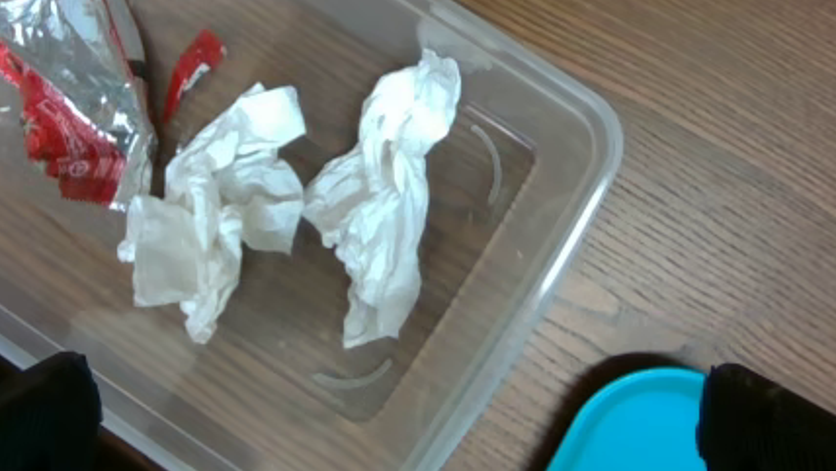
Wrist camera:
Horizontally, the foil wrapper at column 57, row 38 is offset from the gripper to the left.
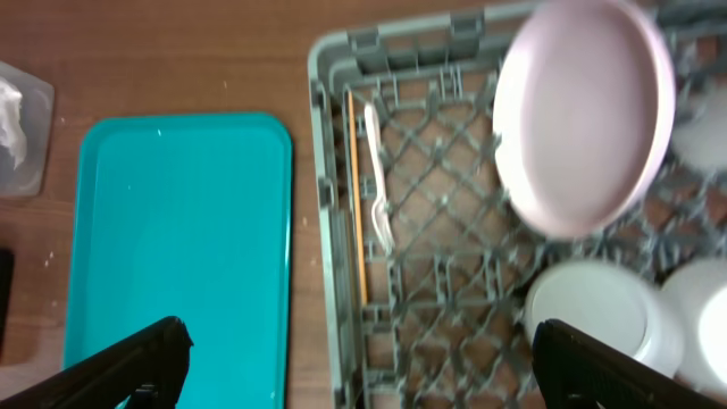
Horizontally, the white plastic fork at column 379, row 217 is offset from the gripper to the right.
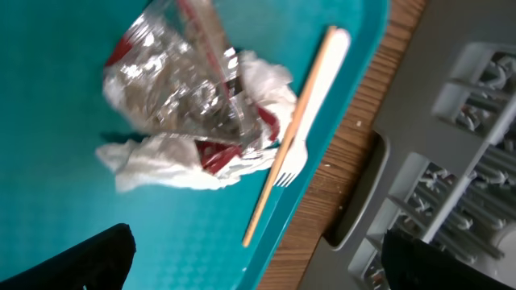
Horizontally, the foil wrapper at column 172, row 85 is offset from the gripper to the left.
